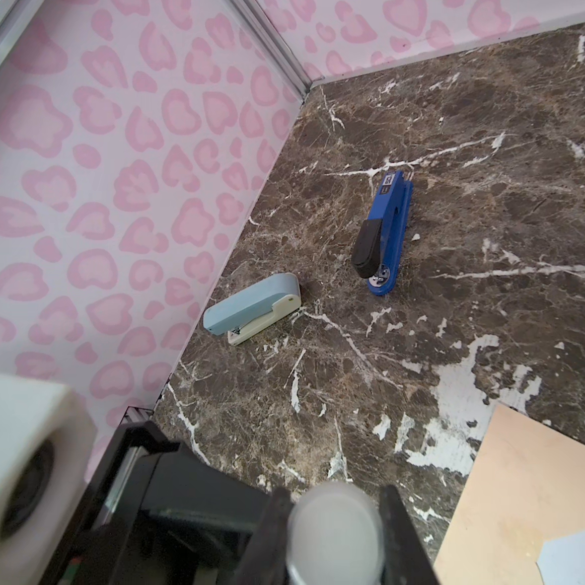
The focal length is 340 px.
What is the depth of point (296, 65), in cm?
72.5
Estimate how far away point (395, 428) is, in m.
0.348
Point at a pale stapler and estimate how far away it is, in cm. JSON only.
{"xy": [252, 307], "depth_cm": 47.4}
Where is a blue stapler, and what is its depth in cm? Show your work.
Pixel: (386, 231)
Edges: (370, 290), (392, 172)
Apparent span = √((392 - 370)² + (290 - 172)²) = 120 px
Real span ≈ 14.5 cm
Depth = focal length × real span / apparent span = 340 × 14.5 / 120 = 41.1 cm
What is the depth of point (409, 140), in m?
0.491
